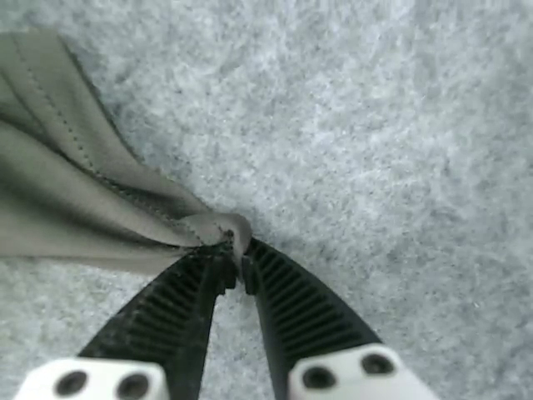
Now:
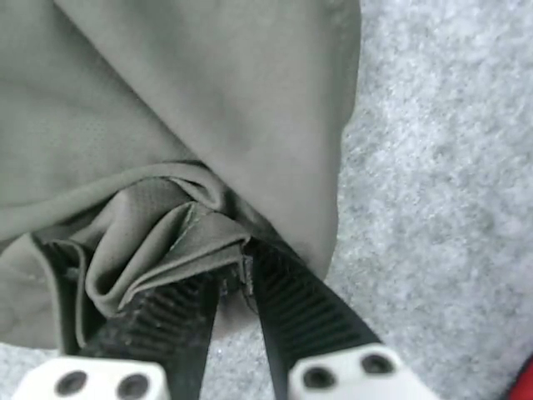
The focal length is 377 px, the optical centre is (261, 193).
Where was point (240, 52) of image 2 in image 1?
out of view
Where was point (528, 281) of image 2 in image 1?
out of view
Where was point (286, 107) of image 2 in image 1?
out of view
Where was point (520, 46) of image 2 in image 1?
out of view
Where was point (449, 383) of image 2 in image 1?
out of view
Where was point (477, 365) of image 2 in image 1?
out of view
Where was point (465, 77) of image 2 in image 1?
out of view
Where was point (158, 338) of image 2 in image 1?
on the gripper
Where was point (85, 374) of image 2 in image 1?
on the gripper
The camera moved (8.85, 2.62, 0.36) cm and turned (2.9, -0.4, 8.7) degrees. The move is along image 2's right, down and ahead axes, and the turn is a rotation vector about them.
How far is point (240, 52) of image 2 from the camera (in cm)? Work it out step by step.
Match in image 1: out of view, so can't triangulate
Estimated depth ≈ 10.2 cm
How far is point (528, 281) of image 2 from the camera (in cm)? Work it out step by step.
Match in image 1: out of view, so can't triangulate
Estimated depth ≈ 13.2 cm
